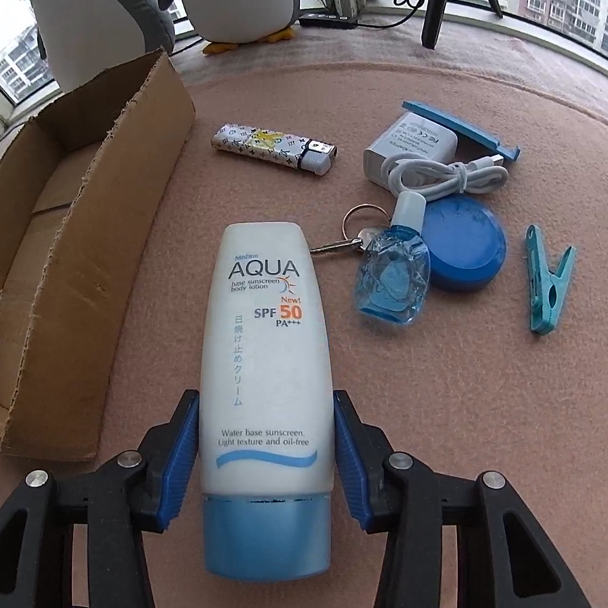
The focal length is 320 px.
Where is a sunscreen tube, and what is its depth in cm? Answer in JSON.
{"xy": [266, 450], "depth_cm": 9.1}
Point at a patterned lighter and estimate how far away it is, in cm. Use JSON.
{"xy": [295, 152], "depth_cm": 16.7}
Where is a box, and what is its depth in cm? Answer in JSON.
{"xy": [48, 278], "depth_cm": 10.5}
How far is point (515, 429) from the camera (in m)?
0.10
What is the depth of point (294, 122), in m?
0.19
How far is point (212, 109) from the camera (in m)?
0.22
